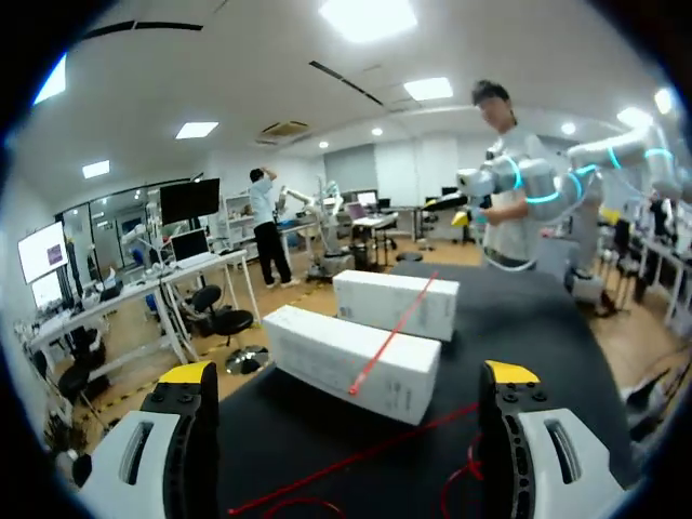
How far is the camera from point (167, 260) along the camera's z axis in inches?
84.92

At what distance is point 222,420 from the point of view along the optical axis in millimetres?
261

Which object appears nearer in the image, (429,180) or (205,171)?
(205,171)

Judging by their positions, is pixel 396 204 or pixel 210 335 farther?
pixel 396 204

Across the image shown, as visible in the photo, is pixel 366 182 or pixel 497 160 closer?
pixel 497 160

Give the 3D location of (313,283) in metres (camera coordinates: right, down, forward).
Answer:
(-0.524, 0.222, 3.095)

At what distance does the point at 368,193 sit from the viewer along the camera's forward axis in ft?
18.287

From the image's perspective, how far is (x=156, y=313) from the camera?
7.026ft

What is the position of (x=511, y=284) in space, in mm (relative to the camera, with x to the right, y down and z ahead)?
(532, 57, 625)

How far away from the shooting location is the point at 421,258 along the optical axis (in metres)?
2.496

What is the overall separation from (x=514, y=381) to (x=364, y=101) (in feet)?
12.552

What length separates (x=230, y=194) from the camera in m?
4.205

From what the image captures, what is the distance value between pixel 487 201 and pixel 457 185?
0.093 m

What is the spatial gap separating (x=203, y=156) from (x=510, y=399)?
5428 mm

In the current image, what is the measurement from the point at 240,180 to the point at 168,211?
329.6 cm

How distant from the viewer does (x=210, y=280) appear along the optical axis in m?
3.535

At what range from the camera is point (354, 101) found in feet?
9.261

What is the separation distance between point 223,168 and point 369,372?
202.56 inches

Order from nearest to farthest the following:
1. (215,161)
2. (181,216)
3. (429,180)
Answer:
1. (181,216)
2. (215,161)
3. (429,180)

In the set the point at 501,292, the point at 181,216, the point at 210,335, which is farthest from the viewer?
the point at 210,335

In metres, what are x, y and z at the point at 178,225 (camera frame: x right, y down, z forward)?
(-2.226, -0.545, 2.312)

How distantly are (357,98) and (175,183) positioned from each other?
185.56 inches

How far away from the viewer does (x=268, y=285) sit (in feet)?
10.172
